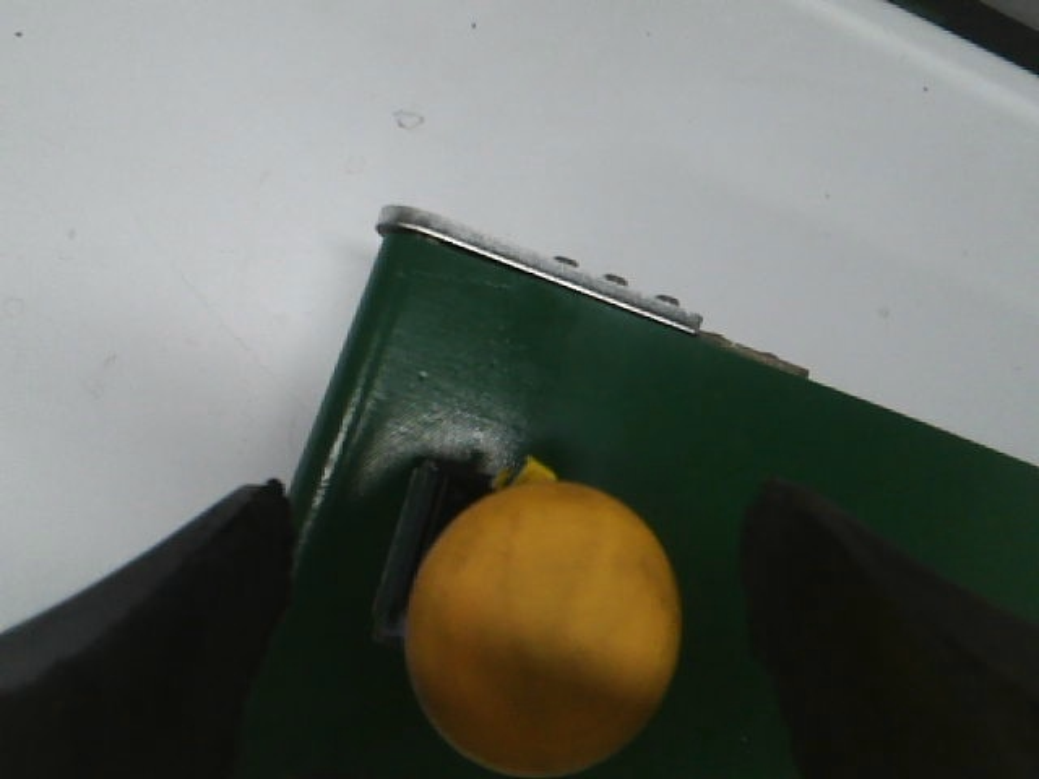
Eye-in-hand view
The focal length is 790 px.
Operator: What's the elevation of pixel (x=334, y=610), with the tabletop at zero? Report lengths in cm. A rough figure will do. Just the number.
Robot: 7
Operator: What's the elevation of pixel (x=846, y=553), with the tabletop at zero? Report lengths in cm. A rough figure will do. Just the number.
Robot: 17
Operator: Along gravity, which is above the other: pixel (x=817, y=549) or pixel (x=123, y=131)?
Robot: pixel (x=817, y=549)
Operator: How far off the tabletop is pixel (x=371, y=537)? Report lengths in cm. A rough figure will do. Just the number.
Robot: 7
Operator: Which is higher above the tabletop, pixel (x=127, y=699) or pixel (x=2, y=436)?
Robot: pixel (x=127, y=699)
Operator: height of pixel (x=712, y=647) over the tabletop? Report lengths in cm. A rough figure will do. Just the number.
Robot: 7
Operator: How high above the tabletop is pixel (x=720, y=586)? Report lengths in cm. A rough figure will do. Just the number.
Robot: 7
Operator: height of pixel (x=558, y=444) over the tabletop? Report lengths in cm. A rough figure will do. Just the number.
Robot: 7
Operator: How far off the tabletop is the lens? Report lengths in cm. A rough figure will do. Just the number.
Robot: 25
